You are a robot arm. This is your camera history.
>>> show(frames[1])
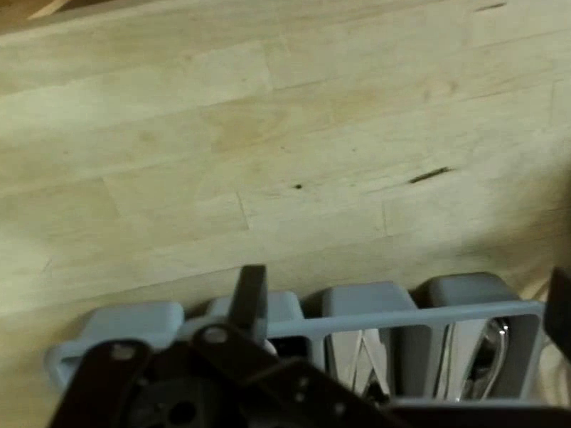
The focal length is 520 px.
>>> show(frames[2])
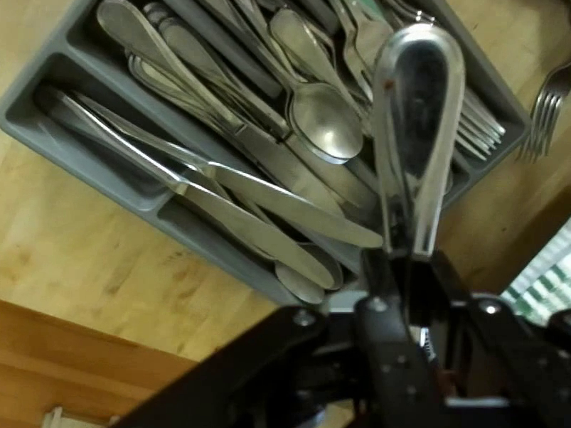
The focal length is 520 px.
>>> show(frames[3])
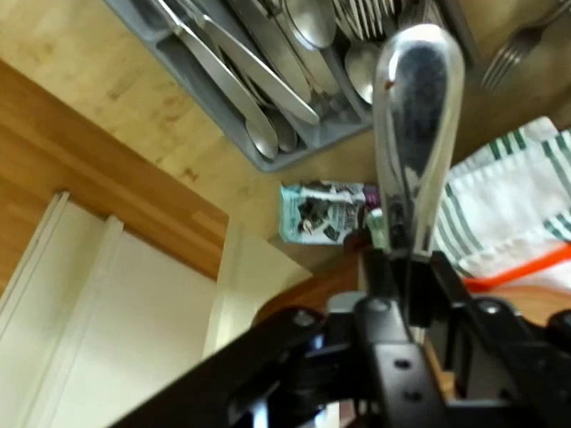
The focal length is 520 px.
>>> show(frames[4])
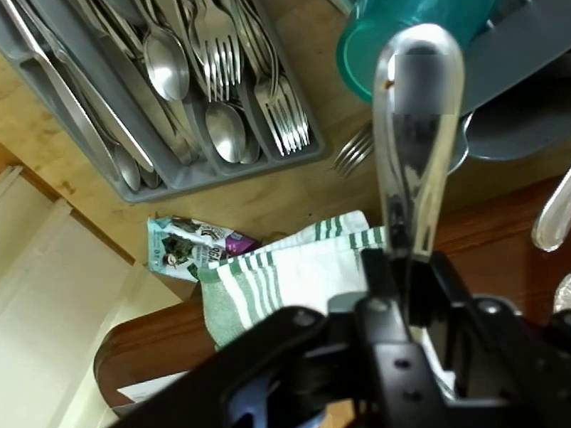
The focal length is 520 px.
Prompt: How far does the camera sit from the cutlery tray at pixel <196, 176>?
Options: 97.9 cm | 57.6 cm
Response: 57.6 cm

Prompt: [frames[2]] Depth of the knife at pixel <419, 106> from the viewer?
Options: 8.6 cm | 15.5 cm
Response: 15.5 cm

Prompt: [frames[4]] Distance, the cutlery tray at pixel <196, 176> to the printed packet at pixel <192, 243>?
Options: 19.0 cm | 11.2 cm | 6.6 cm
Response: 11.2 cm

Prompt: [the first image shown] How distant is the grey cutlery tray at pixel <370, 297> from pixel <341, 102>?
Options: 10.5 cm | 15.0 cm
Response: 10.5 cm

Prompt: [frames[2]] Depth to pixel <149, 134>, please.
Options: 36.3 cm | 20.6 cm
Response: 36.3 cm

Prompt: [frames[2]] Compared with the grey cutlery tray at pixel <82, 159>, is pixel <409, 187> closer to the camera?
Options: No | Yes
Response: Yes

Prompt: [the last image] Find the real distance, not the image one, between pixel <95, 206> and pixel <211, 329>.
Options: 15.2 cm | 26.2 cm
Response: 26.2 cm

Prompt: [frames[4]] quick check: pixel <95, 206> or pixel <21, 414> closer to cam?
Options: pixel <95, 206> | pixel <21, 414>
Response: pixel <95, 206>

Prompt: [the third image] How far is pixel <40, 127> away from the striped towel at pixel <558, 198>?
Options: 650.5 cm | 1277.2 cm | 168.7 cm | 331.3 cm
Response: 168.7 cm

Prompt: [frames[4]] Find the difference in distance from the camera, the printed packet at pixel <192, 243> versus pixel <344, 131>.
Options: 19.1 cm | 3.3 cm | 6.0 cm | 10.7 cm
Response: 10.7 cm

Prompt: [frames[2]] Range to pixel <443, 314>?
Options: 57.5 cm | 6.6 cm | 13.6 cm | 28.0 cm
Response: 13.6 cm

